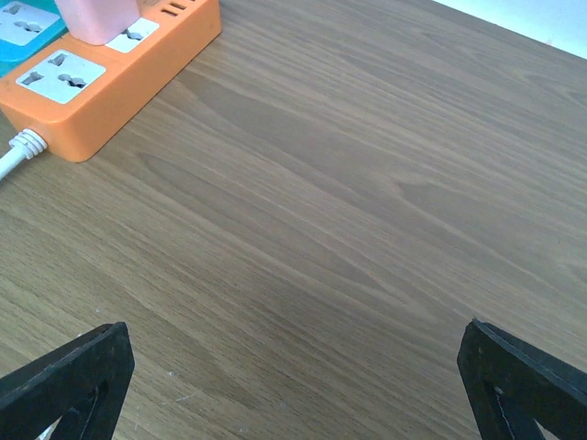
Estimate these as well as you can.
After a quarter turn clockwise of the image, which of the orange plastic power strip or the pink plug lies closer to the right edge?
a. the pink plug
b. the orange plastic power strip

a. the pink plug

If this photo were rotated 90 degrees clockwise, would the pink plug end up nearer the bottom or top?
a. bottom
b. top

b. top

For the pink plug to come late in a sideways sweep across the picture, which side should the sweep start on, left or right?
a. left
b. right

b. right

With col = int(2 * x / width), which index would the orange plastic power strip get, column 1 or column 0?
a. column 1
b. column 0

b. column 0

